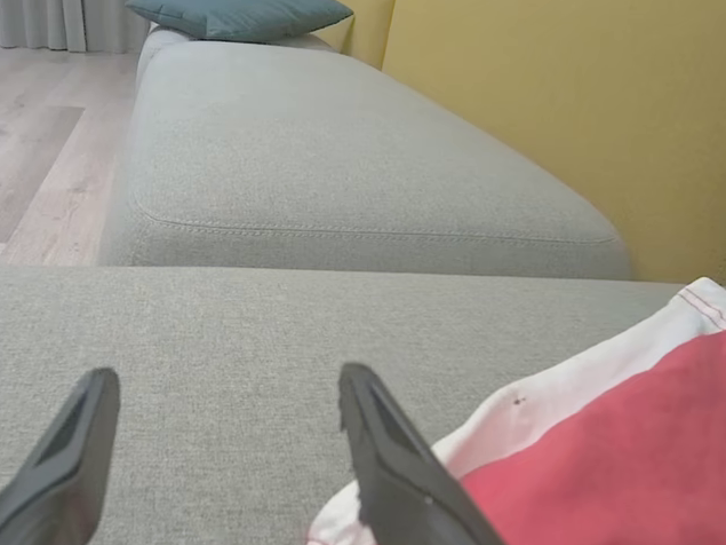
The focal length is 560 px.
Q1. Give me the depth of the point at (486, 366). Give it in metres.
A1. 0.296 metres.

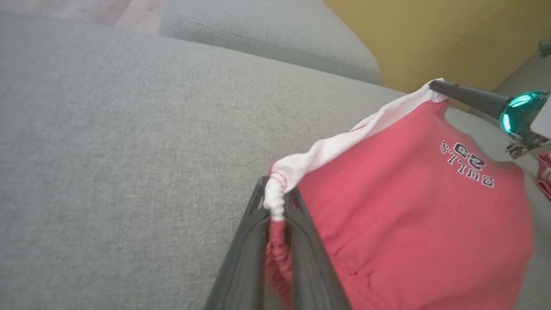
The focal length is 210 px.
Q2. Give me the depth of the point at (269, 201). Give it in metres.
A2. 0.083 metres.

